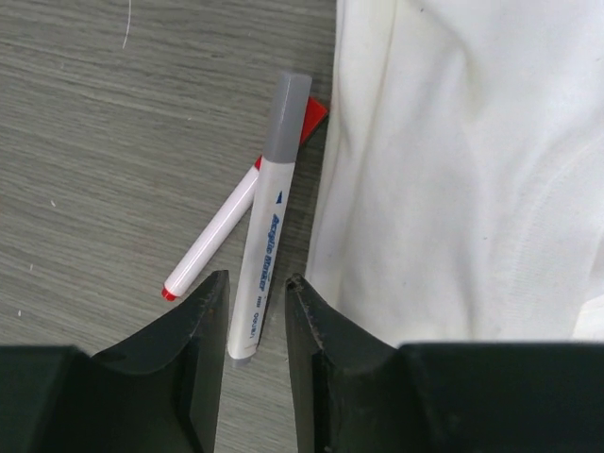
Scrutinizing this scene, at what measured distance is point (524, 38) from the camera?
0.399ft

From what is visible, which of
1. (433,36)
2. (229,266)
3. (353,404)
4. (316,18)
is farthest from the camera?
(229,266)

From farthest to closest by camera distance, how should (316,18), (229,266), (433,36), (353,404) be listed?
(229,266), (316,18), (433,36), (353,404)

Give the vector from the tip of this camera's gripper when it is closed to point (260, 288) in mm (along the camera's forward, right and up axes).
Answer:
(13, 1, -5)

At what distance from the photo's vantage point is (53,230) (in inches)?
7.24

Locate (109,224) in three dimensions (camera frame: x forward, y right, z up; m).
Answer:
(0.180, -0.089, 0.001)

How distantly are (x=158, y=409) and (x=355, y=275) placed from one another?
0.10 metres

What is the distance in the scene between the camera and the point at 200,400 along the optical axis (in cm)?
8.3

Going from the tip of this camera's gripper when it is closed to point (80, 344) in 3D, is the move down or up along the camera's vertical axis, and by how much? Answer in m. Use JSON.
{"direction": "down", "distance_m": 0.039}

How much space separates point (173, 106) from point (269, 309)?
9.6 cm

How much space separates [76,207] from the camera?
181mm

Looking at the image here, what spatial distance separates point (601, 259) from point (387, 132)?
7.8 cm

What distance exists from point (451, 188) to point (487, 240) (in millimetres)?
21

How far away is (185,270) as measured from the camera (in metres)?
0.17

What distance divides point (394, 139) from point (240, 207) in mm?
66

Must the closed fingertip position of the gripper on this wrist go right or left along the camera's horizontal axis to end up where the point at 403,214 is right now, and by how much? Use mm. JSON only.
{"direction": "right", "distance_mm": 50}

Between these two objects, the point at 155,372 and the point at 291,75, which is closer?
the point at 155,372

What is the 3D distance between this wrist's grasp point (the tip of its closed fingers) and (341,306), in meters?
0.03

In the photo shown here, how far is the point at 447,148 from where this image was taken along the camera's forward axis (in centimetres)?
13.1

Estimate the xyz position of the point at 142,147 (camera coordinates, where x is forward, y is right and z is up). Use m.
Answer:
(0.172, -0.070, 0.034)

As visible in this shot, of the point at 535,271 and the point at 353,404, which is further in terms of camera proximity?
the point at 535,271

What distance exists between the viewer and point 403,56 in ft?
0.43

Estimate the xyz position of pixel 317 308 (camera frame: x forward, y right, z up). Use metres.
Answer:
(0.106, 0.004, -0.021)

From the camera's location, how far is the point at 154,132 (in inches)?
6.72

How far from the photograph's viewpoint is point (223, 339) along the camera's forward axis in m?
0.13

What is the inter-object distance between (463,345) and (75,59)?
193 mm

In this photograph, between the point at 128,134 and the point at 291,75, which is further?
the point at 128,134
